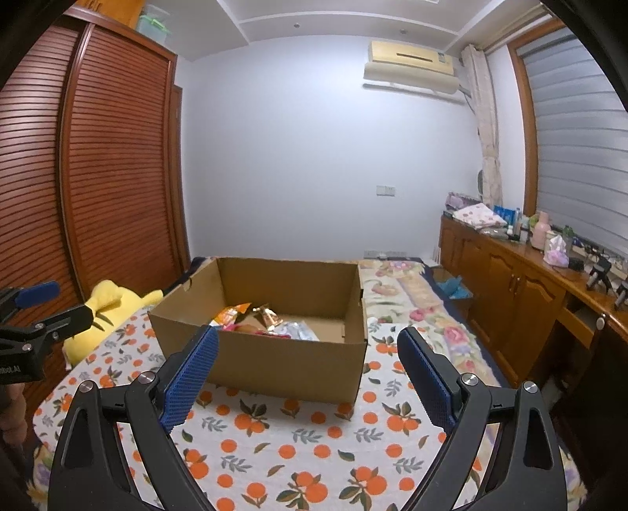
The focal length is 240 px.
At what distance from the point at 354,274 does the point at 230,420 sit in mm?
333

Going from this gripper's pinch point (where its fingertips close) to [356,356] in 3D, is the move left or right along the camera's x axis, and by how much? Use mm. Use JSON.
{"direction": "right", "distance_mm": 54}

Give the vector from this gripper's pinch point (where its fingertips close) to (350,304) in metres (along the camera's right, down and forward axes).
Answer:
(0.081, 0.048, 0.320)

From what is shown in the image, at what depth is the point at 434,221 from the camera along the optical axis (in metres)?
2.05

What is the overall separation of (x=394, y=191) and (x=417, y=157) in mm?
387

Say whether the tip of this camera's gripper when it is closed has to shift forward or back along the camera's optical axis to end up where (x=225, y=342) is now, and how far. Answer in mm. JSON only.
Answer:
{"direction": "forward", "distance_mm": 142}

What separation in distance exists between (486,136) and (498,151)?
6.84 inches

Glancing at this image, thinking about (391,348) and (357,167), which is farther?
(357,167)

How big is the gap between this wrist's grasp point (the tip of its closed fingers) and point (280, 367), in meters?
0.18

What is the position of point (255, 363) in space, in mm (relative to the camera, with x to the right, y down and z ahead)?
(-65, 129, 278)

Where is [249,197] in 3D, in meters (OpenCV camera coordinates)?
(-0.530, -0.571, 2.111)

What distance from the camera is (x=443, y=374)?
7.2 centimetres

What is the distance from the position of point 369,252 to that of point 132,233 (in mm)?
1913

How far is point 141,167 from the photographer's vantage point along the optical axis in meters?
0.91

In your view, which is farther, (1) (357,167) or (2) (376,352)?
(1) (357,167)

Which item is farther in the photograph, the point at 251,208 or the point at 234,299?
the point at 251,208

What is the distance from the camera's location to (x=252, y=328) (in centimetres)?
39.7

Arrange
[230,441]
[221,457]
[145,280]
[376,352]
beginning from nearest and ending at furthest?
[221,457]
[230,441]
[376,352]
[145,280]

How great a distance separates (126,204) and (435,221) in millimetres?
2361

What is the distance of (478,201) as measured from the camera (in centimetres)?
165.2

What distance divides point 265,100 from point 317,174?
0.84 metres

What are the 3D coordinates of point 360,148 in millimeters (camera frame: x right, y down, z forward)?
(455, -958, 1893)

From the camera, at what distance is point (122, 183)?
798 millimetres

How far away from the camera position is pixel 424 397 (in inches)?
3.08

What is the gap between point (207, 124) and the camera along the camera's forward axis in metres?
1.88

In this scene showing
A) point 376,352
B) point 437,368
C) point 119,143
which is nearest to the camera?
point 437,368

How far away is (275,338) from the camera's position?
10.03 inches
